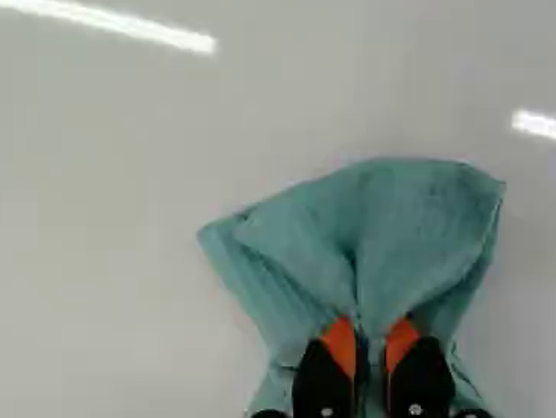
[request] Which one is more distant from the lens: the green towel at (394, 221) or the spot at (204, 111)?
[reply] The spot at (204, 111).
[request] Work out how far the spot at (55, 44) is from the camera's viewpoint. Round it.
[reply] Roughly 26 cm.
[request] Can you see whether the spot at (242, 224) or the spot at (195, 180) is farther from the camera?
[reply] The spot at (195, 180).
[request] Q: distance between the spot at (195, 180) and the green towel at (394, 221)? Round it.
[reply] Roughly 12 cm.
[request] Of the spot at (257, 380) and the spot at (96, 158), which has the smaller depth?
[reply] The spot at (257, 380).
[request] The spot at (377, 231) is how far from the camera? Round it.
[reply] Roughly 16 cm.
